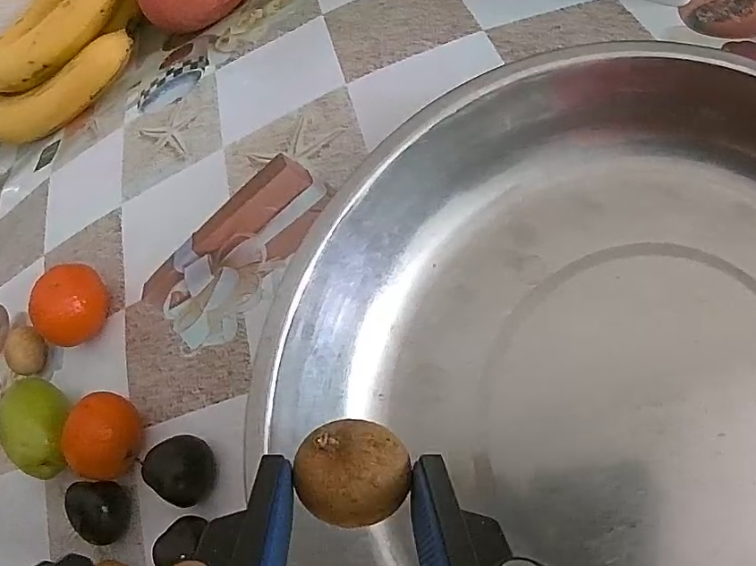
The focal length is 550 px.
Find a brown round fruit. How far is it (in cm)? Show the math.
Position in the image: (350, 465)
Endpoints: (351, 419), (351, 527)
Span in the image = 527 − 419 = 108 px
True span ≈ 2.4 cm
Depth = focal length × true span ÷ span in the image = 550 × 2.4 ÷ 108 = 12.2 cm
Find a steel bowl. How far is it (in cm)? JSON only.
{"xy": [678, 319], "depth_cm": 14.7}
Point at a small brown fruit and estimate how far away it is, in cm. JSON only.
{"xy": [27, 351], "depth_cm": 24.8}
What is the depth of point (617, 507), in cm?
13.9
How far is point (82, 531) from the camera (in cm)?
19.7
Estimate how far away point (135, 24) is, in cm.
33.1
